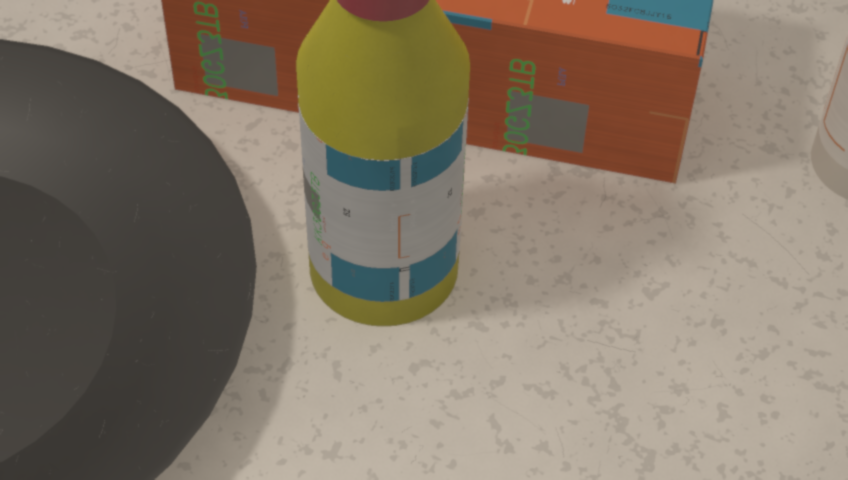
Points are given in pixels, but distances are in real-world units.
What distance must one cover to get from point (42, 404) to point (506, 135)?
0.198 meters

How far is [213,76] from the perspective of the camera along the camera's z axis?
61.4 centimetres

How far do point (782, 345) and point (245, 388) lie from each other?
187 millimetres

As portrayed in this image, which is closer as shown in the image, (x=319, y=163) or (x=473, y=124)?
(x=319, y=163)

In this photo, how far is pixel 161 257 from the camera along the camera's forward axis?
56.2 cm

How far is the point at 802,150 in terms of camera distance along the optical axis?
61.3 centimetres

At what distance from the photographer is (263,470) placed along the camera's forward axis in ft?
1.710

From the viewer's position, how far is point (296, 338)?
0.554m

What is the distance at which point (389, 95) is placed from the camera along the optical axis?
472 millimetres

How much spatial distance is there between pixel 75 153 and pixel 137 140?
2.5cm

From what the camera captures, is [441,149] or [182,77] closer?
[441,149]

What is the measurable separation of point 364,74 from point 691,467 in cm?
17.2

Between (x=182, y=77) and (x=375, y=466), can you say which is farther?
(x=182, y=77)

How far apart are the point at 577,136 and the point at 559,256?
47 mm

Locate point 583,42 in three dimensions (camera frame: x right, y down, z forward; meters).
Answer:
(0.056, -0.069, 0.555)

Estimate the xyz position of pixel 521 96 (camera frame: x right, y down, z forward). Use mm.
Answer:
(36, -53, 583)

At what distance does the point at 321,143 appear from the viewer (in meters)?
0.494

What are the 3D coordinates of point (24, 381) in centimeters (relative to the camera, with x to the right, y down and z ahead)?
(-13.5, 4.8, 53.6)

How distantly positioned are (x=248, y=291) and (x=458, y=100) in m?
0.105

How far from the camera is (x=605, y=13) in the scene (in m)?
0.560

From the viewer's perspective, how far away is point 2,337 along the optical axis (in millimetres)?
547
